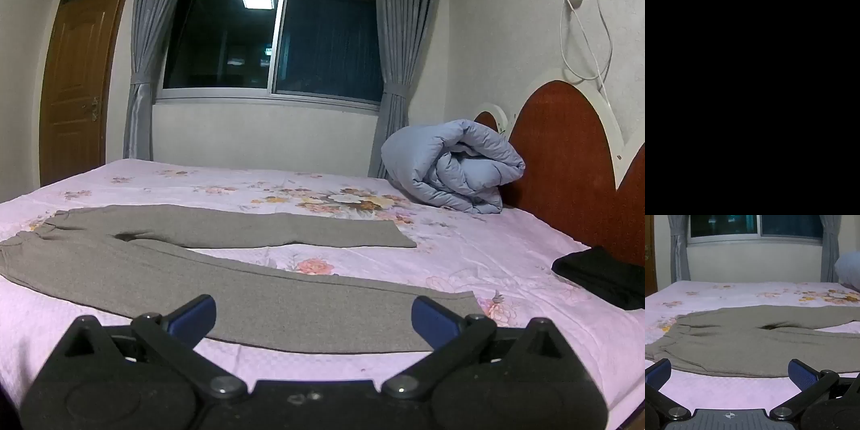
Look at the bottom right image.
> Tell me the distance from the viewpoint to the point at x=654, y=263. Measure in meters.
1.726 m.
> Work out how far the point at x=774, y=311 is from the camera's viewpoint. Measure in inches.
23.4 in.
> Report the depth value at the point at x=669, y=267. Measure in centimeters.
175.5 cm.
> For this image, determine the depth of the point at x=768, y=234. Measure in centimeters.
178.8 cm.
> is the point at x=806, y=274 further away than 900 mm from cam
Yes.
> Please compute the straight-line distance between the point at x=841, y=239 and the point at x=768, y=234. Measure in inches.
34.3 in.
